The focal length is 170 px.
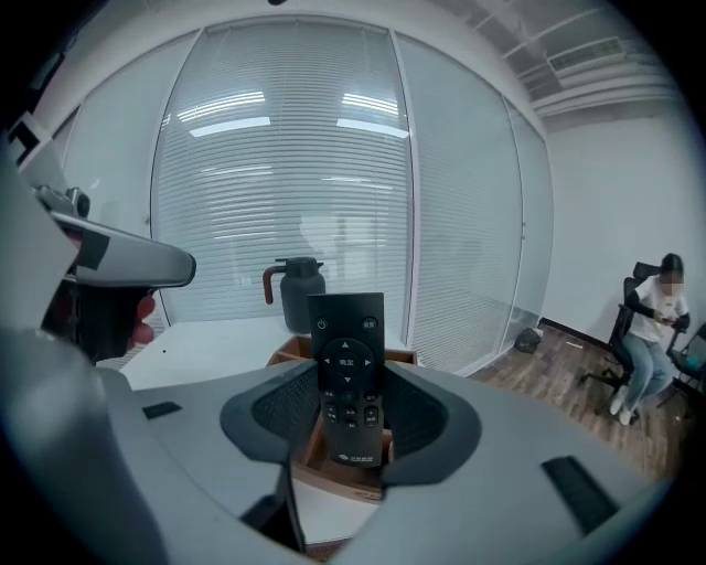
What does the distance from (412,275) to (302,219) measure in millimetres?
480

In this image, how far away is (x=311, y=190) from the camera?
529mm

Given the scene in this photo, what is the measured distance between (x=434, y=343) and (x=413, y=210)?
69.6 cm

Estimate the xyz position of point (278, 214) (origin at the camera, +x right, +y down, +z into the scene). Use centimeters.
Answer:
(-25.5, -22.6, 51.8)

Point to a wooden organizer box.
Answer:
[332,469]

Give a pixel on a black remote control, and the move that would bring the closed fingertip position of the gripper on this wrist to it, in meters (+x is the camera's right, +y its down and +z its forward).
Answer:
[350,374], offset (0.005, 0.008, -0.006)

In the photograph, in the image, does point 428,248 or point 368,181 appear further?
point 428,248

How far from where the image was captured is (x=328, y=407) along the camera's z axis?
0.336ft

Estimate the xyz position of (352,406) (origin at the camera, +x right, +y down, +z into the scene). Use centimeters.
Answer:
(-0.1, 8.8, 10.1)

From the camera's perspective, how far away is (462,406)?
0.05 meters

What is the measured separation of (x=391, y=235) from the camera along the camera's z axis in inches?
25.18

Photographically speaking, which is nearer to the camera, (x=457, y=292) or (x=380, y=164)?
(x=380, y=164)

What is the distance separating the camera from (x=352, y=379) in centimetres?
10.0

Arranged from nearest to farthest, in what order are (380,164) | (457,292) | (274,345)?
(274,345) → (380,164) → (457,292)

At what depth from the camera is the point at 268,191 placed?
490mm

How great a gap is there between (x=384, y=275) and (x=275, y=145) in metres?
0.64

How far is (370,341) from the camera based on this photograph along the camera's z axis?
0.10 metres

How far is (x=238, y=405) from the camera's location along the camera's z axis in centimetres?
4.8

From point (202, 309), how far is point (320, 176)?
0.66 metres
